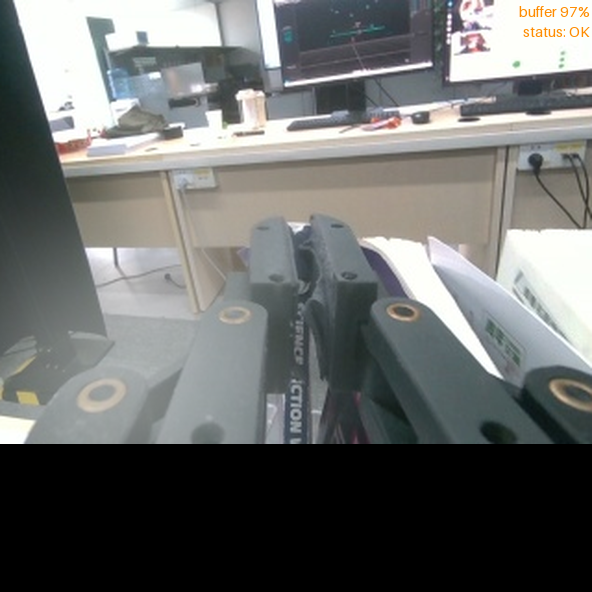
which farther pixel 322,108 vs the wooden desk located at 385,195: pixel 322,108
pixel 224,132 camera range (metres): 1.7
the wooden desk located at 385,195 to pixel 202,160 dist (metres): 0.7
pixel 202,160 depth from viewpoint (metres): 1.4
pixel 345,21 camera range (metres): 1.6
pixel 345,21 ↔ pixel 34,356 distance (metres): 1.8
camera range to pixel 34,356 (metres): 1.5
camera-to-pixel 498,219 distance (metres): 1.4
